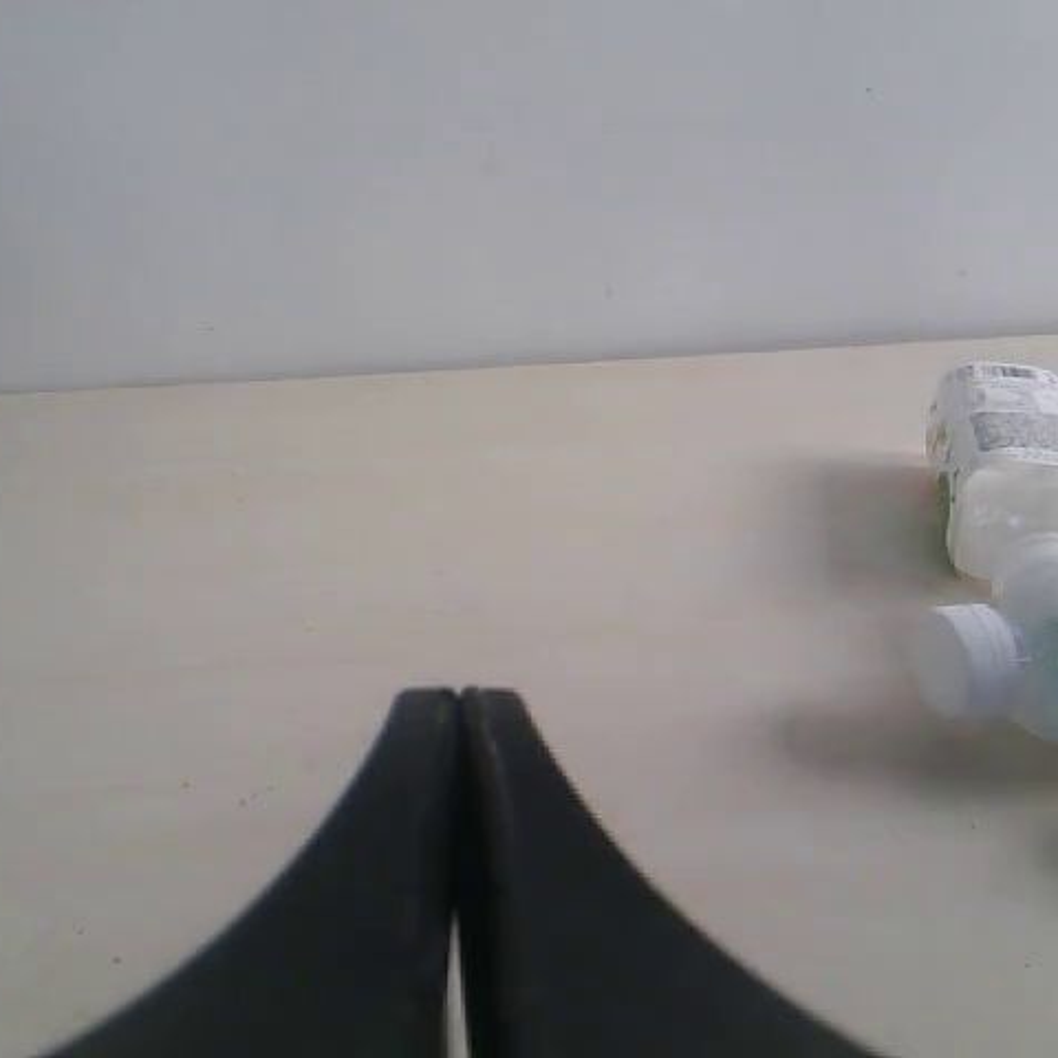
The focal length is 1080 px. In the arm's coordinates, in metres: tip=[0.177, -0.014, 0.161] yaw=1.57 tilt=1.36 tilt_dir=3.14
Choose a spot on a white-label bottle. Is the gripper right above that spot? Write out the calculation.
White-label bottle: pixel (1015, 437)
Where the gripper would land: below the picture
Error right in the picture ≈ 0.247 m
Error up in the picture ≈ 0.335 m
Picture right, in the arm's axes = (cos(yaw), sin(yaw)) = (cos(1.57), sin(1.57)) = (0.001, 1.000)
Picture up, in the arm's axes = (-sin(yaw), cos(yaw)) = (-1.000, 0.001)
Move = error right × picture right + error up × picture up = 0.247 × (0.001, 1.000) + 0.335 × (-1.000, 0.001) = (-0.335, 0.247) m
Target = tip + move = (0.177, -0.014) + (-0.335, 0.247) = (-0.158, 0.233) m
Length of the move = √((-0.335)² + 0.247²) = 0.416 m
Lined up (within 0.02 m)? 0.416 ≥ 0.02, so no
